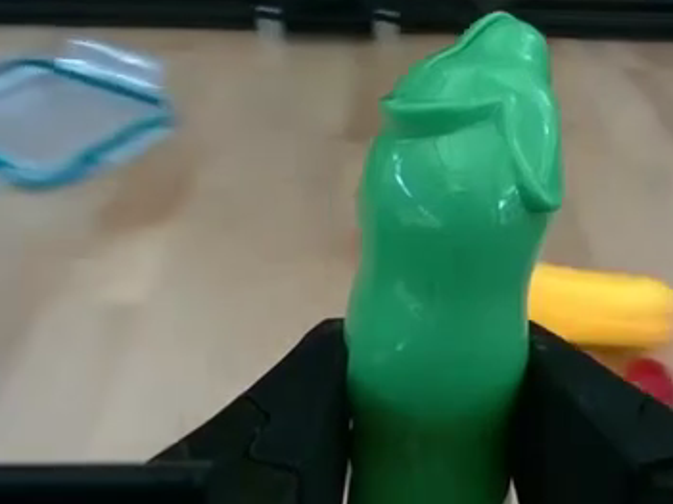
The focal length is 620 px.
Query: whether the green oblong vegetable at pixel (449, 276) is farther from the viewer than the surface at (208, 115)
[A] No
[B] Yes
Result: A
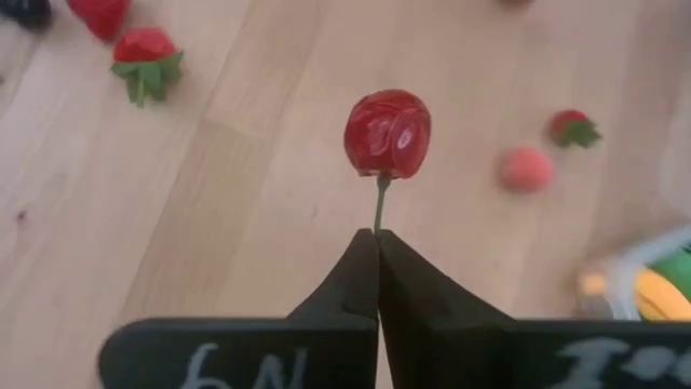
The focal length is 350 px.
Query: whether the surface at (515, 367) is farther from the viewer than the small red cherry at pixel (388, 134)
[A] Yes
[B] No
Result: B
